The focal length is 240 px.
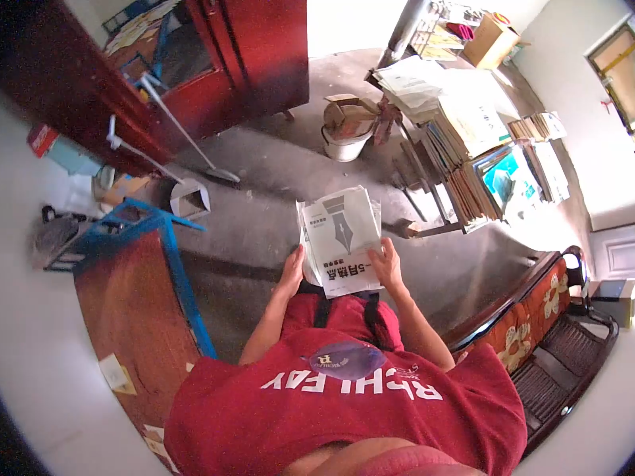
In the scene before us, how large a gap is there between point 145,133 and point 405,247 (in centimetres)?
163.0

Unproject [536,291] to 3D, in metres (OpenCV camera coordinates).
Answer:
(1.320, 0.338, 1.003)

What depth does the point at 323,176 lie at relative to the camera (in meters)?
1.512

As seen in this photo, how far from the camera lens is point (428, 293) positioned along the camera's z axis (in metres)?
1.355

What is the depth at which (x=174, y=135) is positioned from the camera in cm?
107.7

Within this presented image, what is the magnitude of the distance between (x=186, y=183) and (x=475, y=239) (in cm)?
186.9

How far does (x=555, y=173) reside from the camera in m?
0.597

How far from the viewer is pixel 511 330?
0.925m

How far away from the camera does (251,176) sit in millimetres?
1410

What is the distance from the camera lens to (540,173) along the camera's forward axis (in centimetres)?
60.3

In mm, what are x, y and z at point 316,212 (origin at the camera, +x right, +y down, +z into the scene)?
(-3, -68, 642)

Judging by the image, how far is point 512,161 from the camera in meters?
0.624

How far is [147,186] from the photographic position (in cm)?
131.9

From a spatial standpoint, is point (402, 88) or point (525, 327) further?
point (525, 327)

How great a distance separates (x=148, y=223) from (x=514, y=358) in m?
2.004

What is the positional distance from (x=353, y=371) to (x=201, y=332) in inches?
36.28

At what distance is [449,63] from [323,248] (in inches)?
79.16

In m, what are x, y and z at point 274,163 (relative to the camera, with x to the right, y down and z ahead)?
(-0.267, -0.462, 1.445)

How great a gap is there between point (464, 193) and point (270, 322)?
2.604 ft
